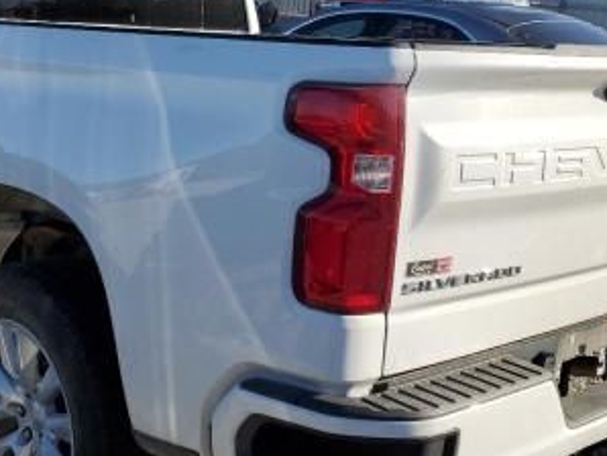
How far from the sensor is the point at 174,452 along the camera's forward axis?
2.52 meters

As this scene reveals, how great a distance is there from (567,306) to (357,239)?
32.9 inches

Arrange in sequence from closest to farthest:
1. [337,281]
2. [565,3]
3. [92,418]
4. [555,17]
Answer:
[337,281] < [92,418] < [555,17] < [565,3]

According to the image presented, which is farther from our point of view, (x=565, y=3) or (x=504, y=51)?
(x=565, y=3)

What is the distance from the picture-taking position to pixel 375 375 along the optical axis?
2274 millimetres

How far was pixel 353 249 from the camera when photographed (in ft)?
7.23

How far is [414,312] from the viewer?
233 cm

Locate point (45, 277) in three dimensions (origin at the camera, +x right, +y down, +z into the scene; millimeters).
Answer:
(-706, 137, 2839)

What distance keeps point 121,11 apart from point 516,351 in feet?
7.91

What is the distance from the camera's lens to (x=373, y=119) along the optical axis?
2180 mm

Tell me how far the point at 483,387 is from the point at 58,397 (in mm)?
1154

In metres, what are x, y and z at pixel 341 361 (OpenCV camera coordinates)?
(0.08, 0.28, 2.22)

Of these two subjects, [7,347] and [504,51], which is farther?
[7,347]

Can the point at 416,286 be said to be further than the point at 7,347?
No

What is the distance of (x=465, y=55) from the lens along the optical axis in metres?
2.31

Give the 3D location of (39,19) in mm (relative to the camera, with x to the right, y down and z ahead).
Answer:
(-1044, -827, 4103)

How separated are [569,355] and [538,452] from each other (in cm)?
38

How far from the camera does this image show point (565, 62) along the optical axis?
2574 millimetres

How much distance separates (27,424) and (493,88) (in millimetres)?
1582

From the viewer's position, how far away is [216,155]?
92.0 inches

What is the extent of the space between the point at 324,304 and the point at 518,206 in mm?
593

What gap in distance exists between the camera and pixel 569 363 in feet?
9.54

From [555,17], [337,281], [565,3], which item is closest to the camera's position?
[337,281]
